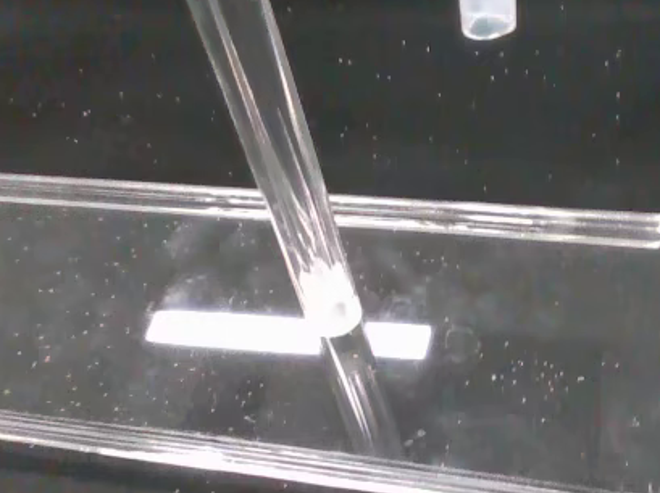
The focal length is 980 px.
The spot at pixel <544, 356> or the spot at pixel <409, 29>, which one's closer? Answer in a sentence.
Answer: In the comparison between the spot at pixel <409, 29> and the spot at pixel <544, 356>, the closer to the camera is the spot at pixel <544, 356>.
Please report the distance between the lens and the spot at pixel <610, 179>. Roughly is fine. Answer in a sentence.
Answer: The spot at pixel <610, 179> appears at a camera distance of 12 inches.
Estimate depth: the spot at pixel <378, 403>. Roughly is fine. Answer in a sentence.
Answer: The depth at the spot at pixel <378, 403> is 11 inches.
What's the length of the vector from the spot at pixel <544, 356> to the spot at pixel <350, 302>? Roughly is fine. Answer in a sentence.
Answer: The Euclidean distance from the spot at pixel <544, 356> to the spot at pixel <350, 302> measures 2 inches.
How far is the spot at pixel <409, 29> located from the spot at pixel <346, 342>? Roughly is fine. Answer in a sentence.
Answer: The actual distance between the spot at pixel <409, 29> and the spot at pixel <346, 342> is close to 6 inches.
